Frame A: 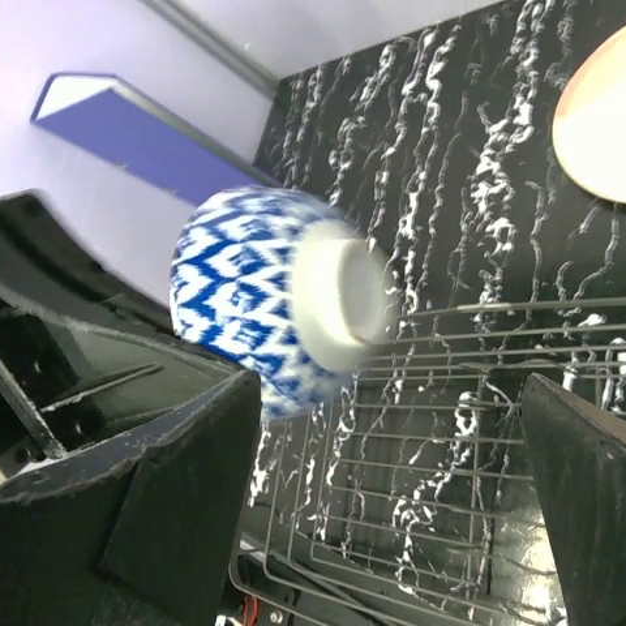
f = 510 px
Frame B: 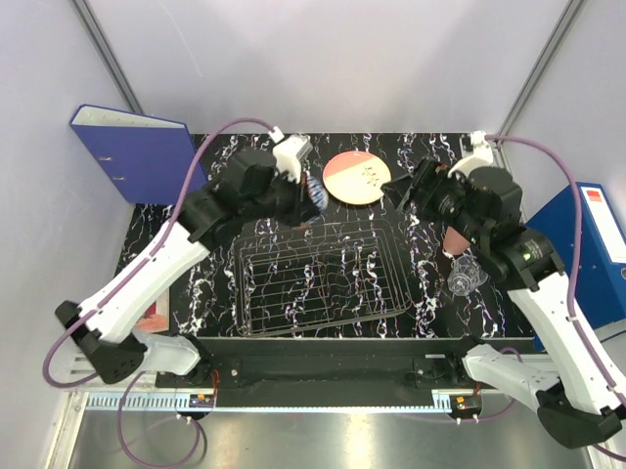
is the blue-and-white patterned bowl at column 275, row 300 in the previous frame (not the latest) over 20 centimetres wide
No
